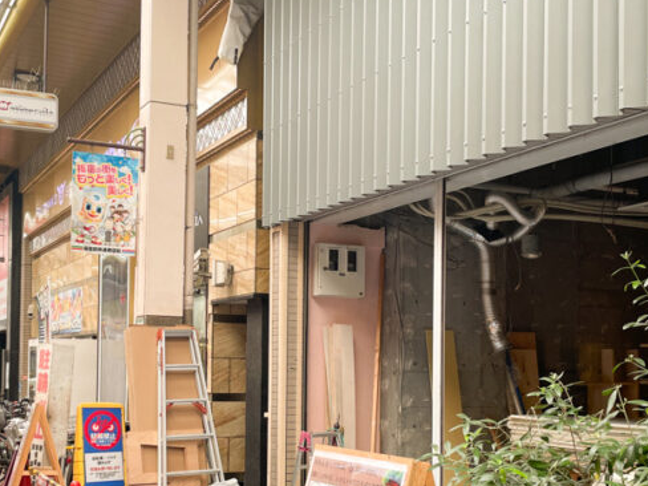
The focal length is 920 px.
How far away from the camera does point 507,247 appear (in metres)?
9.46

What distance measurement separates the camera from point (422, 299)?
9.66 m

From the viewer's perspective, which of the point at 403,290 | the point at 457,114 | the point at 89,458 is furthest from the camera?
the point at 403,290

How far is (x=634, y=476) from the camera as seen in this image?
7.77 ft

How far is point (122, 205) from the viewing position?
9.22 metres

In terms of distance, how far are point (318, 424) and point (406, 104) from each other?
140 inches

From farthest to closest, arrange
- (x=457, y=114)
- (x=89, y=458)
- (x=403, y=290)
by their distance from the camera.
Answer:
(x=403, y=290) → (x=89, y=458) → (x=457, y=114)

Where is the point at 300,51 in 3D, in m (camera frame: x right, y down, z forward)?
(-0.23, -1.86, 9.25)

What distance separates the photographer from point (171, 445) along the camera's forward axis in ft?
28.9

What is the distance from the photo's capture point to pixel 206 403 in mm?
9008

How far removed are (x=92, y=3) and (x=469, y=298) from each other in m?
7.29

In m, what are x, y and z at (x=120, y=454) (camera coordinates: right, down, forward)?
(-1.89, 1.96, 8.32)

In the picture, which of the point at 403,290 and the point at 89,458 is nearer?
the point at 89,458

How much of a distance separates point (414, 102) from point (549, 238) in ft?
10.6

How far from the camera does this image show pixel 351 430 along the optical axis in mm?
9241

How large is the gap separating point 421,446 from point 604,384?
2.14 metres

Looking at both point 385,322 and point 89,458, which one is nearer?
point 89,458

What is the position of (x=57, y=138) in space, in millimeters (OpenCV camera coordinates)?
(-5473, -2116, 19038)

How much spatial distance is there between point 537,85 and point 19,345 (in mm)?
17756

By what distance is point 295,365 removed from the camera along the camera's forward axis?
9.29 meters

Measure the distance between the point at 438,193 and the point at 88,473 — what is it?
13.0 feet

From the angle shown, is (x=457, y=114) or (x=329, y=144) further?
(x=329, y=144)

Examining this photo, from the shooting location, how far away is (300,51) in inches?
364
